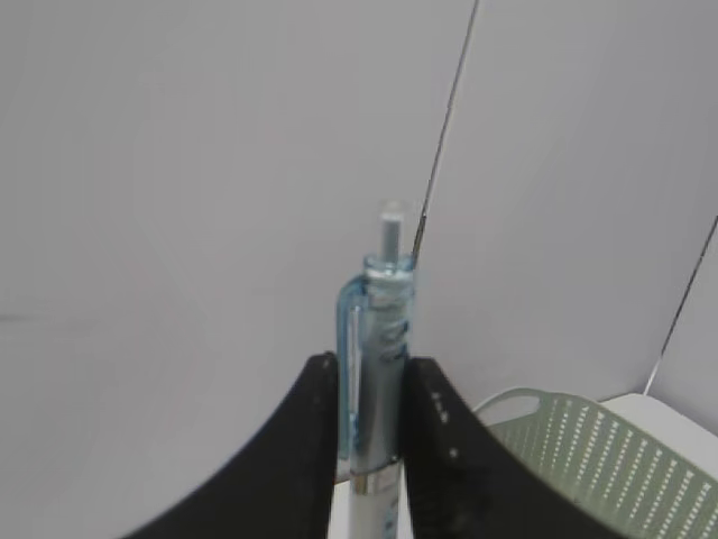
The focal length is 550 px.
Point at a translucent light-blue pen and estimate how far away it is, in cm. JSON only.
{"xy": [378, 372], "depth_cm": 10.7}
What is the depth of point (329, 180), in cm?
32.4
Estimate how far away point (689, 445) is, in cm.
56.3
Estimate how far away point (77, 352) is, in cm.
28.3
